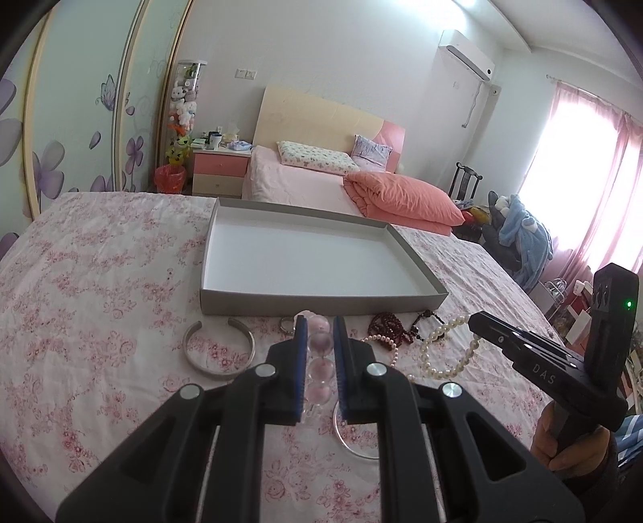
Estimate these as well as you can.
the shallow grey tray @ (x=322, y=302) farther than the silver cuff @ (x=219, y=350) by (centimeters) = 5.3
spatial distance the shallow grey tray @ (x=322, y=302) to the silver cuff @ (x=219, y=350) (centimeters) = 11.4
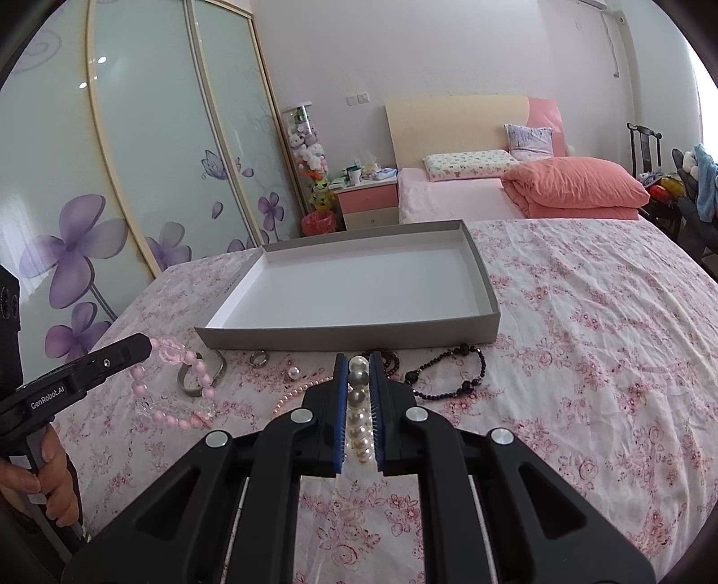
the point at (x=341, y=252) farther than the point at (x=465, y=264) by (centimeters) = 9.5
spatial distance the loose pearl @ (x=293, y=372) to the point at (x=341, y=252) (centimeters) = 23.0
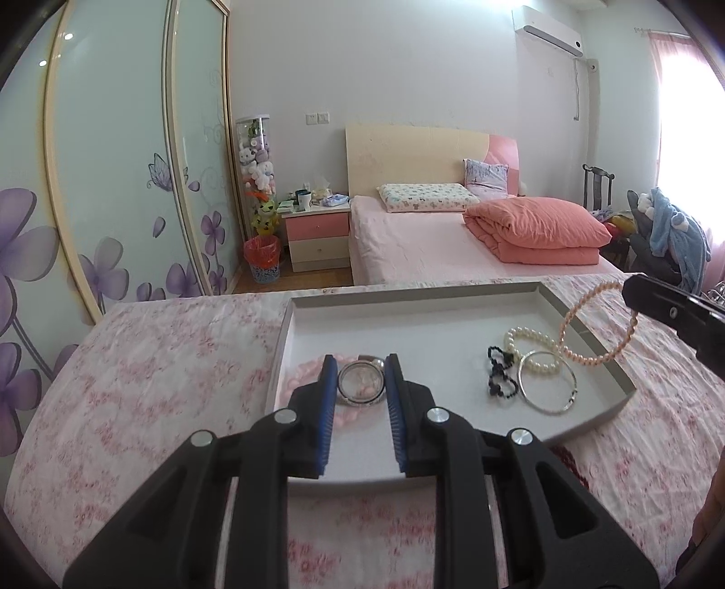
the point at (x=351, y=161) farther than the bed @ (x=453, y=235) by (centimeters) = 52.1
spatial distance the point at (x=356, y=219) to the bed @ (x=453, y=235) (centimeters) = 61.3
